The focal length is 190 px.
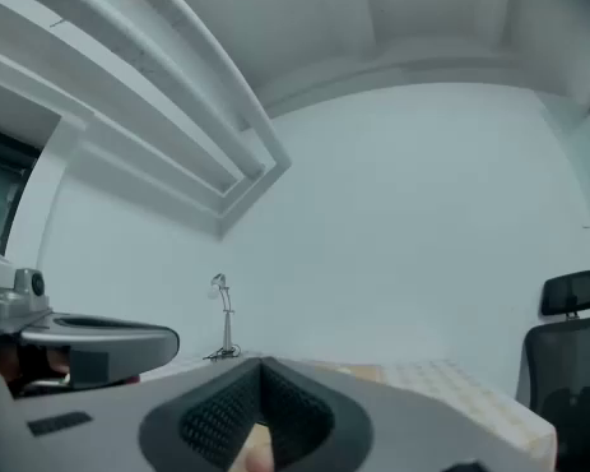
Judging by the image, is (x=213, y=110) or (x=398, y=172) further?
(x=398, y=172)

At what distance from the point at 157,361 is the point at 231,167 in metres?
1.389

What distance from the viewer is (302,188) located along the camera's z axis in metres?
1.136

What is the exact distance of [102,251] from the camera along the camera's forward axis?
1.726 feet

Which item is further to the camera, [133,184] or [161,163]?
[161,163]

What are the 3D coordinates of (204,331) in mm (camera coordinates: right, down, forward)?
(-501, 533, 913)

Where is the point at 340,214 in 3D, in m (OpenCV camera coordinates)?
(0.238, -0.110, 1.010)

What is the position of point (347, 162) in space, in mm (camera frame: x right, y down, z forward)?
(305, -422, 1098)

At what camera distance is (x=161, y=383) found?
0.050 metres

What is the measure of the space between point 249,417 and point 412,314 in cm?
90.7

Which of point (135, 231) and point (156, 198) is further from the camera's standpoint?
point (156, 198)

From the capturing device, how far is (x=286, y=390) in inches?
2.83

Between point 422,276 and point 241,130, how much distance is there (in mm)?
1611

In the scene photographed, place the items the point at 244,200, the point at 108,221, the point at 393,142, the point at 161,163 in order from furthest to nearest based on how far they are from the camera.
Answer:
the point at 244,200, the point at 393,142, the point at 161,163, the point at 108,221

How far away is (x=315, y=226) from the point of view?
1034 millimetres

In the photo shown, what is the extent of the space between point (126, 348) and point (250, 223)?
1131mm

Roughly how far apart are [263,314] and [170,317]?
486 millimetres

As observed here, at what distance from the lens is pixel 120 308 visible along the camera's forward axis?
537mm

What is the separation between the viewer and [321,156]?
1166mm

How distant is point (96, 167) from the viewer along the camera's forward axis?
0.548 m

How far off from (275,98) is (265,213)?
1.238 meters

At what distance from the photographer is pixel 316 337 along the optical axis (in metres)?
0.844

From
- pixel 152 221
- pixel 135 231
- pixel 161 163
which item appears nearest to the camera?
pixel 135 231
